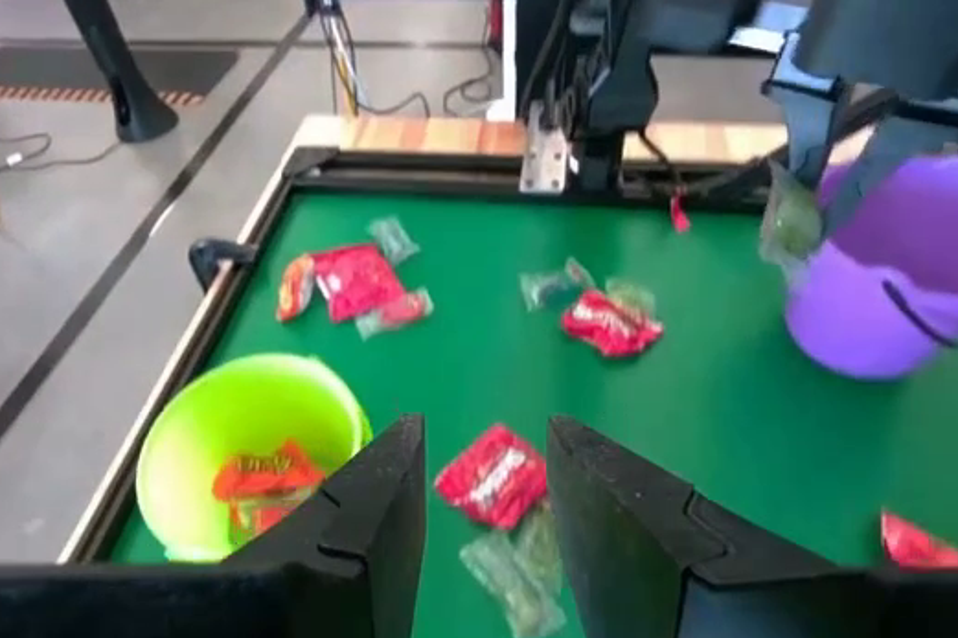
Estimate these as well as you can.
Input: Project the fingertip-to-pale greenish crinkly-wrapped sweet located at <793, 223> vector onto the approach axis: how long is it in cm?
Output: 16.3
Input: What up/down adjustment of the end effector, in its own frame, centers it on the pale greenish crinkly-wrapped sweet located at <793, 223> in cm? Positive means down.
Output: -1.4
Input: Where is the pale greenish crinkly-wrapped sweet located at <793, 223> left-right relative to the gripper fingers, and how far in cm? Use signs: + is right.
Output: 14.5
